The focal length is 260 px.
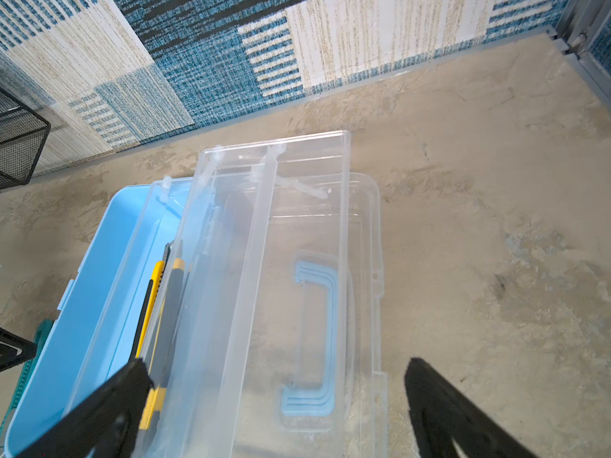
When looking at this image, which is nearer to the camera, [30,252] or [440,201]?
[440,201]

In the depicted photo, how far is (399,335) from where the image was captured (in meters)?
0.248

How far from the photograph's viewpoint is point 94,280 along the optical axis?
0.288 m

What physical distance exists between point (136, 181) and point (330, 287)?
380 millimetres

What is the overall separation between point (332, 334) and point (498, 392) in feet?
0.421

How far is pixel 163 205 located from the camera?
10.83 inches

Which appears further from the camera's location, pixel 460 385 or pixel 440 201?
pixel 440 201

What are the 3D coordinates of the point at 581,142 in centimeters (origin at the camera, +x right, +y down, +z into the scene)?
(26.7, -8.0, 29.1)

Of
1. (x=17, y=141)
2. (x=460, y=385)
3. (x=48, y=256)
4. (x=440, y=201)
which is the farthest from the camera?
(x=17, y=141)

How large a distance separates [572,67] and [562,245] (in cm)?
21.1

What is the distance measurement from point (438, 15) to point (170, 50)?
37.6 cm

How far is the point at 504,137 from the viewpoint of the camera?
311mm

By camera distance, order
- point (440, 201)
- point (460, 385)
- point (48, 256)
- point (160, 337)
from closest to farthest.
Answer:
point (160, 337)
point (460, 385)
point (440, 201)
point (48, 256)

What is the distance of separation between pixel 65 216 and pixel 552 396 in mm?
672

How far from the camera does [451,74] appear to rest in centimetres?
36.7

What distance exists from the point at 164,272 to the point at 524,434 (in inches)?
11.74

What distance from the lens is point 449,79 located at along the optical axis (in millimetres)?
365

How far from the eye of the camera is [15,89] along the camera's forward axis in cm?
39.6

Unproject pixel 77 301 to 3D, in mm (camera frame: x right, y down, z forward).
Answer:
(-256, 76, 269)

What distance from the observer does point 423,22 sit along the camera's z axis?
0.375 meters

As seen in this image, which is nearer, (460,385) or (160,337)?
(160,337)

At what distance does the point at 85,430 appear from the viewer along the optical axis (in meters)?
0.060

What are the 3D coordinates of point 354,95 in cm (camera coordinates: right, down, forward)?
(6.8, -18.2, 39.4)
